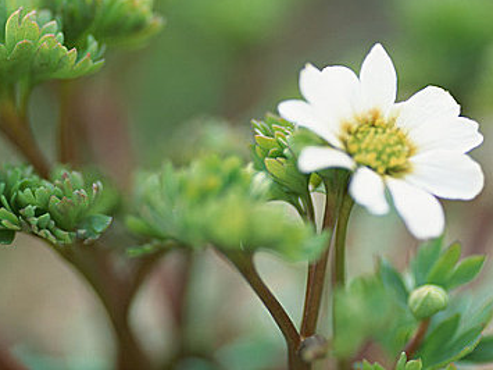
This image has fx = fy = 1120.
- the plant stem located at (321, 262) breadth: 0.2cm.
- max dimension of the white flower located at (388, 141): 2.5cm.
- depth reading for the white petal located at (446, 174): 13.1cm.
